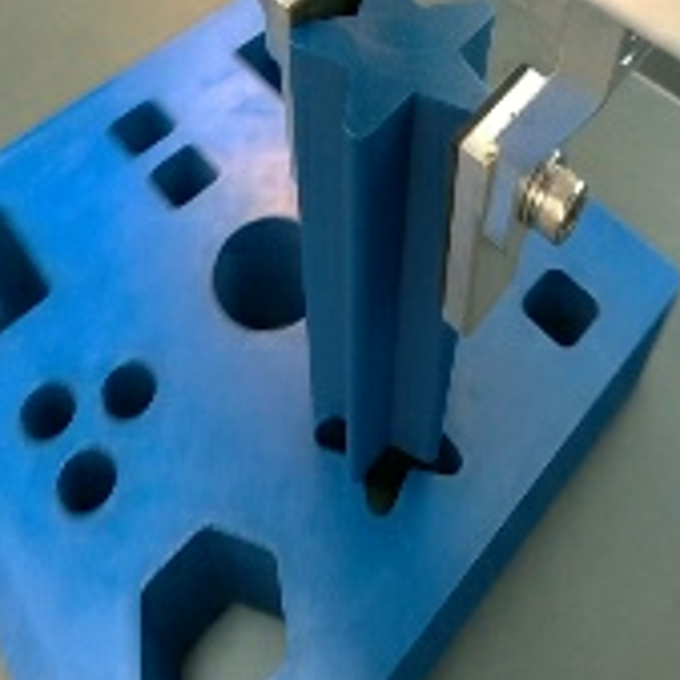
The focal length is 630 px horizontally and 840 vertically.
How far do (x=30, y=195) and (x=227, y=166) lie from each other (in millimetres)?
81

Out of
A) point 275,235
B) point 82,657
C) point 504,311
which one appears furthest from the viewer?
point 275,235

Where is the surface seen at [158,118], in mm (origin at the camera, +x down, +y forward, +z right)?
(-76, 291, -83)

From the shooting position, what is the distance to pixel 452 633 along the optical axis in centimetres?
21.2

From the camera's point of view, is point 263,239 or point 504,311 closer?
point 504,311

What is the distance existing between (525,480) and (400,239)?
0.308 feet

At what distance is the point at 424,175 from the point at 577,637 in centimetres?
16.3

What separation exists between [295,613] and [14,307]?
180 millimetres

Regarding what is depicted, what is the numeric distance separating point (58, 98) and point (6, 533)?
0.806ft

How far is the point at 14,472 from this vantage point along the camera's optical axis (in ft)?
0.664

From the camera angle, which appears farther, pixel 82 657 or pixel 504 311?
pixel 504 311

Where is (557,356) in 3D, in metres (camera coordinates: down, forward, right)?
(0.004, 0.216, 0.076)

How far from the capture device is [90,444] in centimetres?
20.6

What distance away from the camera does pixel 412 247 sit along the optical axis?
12.9 centimetres

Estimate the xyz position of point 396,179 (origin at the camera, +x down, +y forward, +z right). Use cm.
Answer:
(-2.3, 11.7, 1.1)

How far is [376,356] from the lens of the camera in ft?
0.475

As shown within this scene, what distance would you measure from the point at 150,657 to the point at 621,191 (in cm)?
27.8

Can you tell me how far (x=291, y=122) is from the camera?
131 millimetres

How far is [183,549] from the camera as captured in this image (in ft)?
0.622

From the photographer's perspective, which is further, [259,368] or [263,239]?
[263,239]

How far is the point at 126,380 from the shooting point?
0.223 metres

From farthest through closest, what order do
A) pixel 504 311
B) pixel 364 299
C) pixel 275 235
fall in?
pixel 275 235 → pixel 504 311 → pixel 364 299

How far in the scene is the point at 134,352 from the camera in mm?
223
